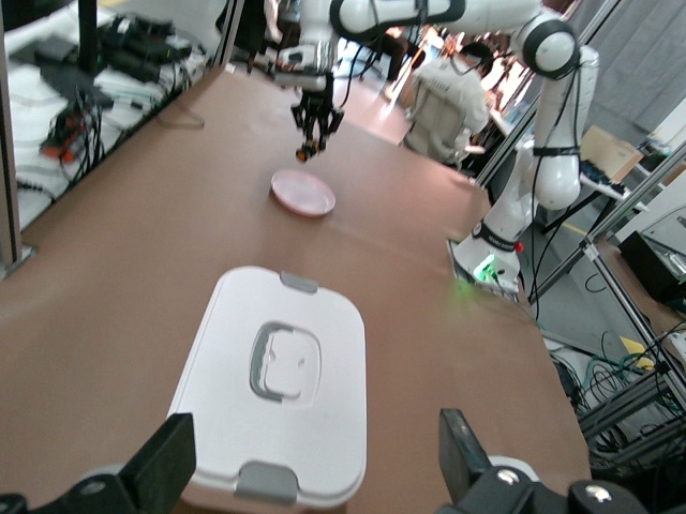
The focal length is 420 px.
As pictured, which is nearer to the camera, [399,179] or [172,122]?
[172,122]

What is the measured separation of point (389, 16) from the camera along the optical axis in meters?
0.76

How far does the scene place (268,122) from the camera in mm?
1407

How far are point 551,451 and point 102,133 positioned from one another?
48.49 inches

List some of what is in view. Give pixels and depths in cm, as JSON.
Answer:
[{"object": "pink plate", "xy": [304, 195], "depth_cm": 113.4}, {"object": "switch", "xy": [306, 153], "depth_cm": 95.1}]

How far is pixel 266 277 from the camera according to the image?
2.170 ft

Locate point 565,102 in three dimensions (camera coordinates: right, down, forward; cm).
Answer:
(46.5, -33.9, 87.5)

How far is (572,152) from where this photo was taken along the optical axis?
36.88 inches

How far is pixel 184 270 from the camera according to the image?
0.79 metres

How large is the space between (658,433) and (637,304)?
48.6cm

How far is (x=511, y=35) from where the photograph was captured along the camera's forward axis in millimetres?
833

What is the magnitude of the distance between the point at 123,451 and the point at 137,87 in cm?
105.3

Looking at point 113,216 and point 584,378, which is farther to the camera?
point 584,378

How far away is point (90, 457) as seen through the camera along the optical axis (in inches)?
20.31

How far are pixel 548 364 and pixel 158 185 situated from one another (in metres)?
1.06

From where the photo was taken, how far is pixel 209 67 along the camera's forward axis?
1.54 m

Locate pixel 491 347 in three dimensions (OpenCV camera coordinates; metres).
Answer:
(0.357, 0.211, 1.021)

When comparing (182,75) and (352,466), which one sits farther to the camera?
(182,75)
